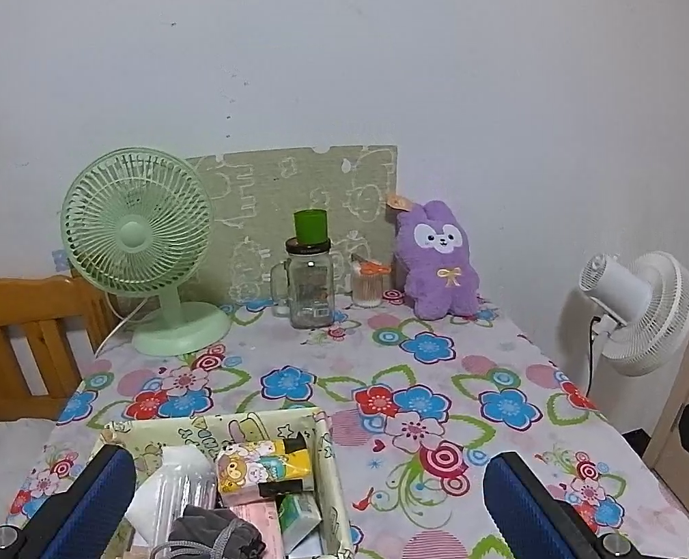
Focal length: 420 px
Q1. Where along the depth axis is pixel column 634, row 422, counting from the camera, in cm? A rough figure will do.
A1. ~120 centimetres

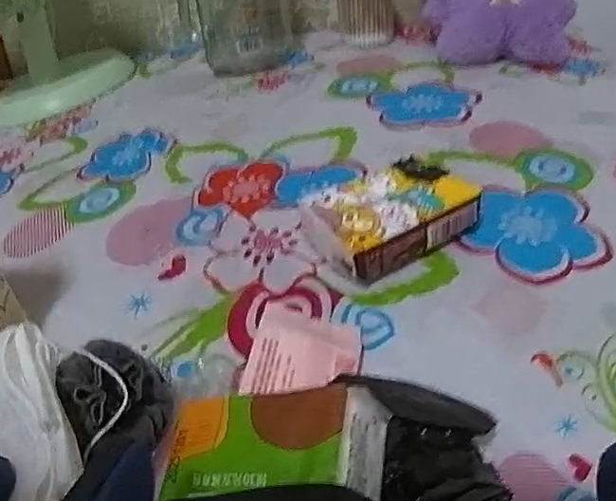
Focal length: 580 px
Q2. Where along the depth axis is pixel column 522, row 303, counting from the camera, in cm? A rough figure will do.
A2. ~23 centimetres

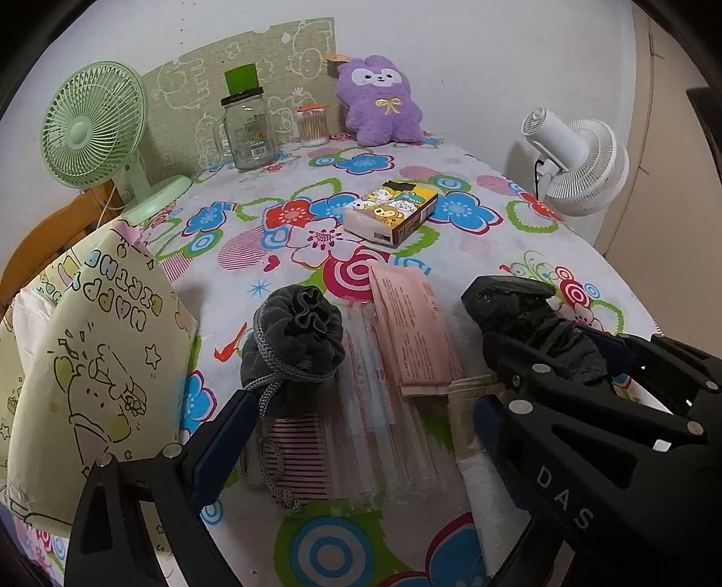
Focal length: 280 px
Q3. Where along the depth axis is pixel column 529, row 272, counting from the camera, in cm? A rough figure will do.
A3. ~18 centimetres

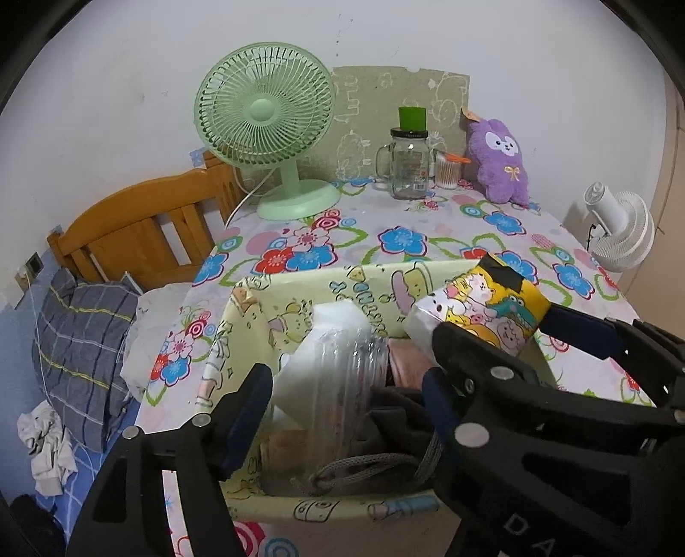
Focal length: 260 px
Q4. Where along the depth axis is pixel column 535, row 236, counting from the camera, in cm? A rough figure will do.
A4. ~38 centimetres

